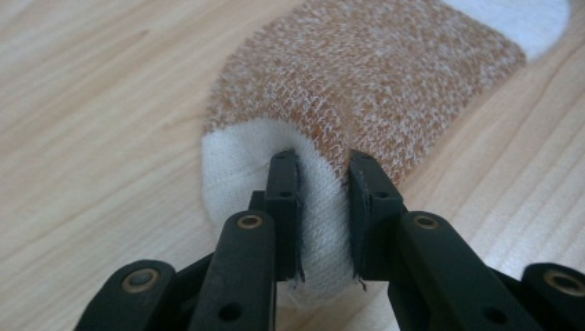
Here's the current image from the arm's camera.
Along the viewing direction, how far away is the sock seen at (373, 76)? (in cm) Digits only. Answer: 11.7
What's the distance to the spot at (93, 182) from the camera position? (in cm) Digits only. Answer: 12.5
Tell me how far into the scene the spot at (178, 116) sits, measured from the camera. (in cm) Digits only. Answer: 13.6
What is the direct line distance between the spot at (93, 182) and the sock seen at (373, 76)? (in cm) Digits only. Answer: 12.3
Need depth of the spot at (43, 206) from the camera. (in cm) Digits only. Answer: 12.1
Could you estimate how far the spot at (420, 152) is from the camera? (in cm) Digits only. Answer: 12.2
